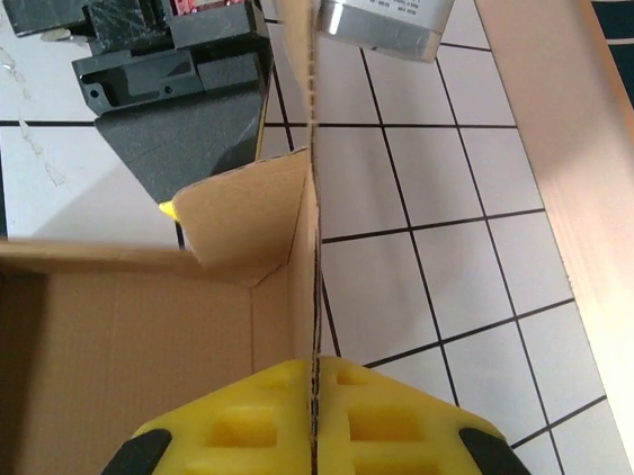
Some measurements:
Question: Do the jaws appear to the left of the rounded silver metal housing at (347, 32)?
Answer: Yes

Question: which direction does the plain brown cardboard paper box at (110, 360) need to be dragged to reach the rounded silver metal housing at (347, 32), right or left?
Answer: right

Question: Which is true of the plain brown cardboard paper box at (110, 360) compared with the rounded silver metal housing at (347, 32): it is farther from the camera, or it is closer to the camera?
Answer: farther

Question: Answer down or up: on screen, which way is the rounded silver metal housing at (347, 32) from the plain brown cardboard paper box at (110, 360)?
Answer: up

